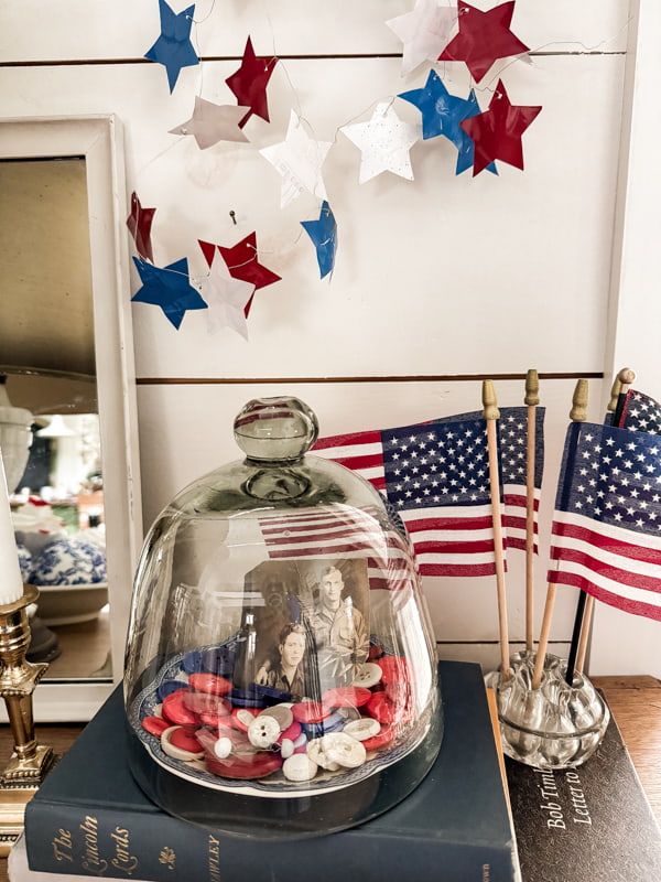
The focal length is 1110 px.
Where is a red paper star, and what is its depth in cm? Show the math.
Pixel: (499, 130)
Edge pixels: (474, 175), (511, 104)
Apparent size = sqrt((511 - 474)**2 + (175 - 104)**2) = 80 px
Actual size ~ 4.9 cm
Depth = focal length * actual size / apparent size = 1110 * 4.9 / 80 = 68.0 cm
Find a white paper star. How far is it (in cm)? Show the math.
Pixel: (299, 162)
Edge pixels: (292, 110), (300, 193)
Apparent size = sqrt((300 - 292)**2 + (193 - 110)**2) = 83 px
Actual size ~ 4.9 cm
Depth = focal length * actual size / apparent size = 1110 * 4.9 / 83 = 65.5 cm
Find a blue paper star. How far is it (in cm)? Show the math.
Pixel: (445, 117)
Edge pixels: (424, 84), (496, 173)
Apparent size = sqrt((496 - 424)**2 + (173 - 84)**2) = 114 px
Actual size ~ 6.9 cm
Depth = focal length * actual size / apparent size = 1110 * 6.9 / 114 = 67.2 cm
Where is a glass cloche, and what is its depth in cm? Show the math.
Pixel: (280, 643)
Edge pixels: (273, 398), (283, 835)
Apparent size = sqrt((283 - 273)**2 + (835 - 398)**2) = 437 px
Actual size ~ 23.0 cm
Depth = focal length * actual size / apparent size = 1110 * 23.0 / 437 = 58.4 cm
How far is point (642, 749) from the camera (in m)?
0.68
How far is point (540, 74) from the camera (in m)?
0.69
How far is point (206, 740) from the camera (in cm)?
56.3
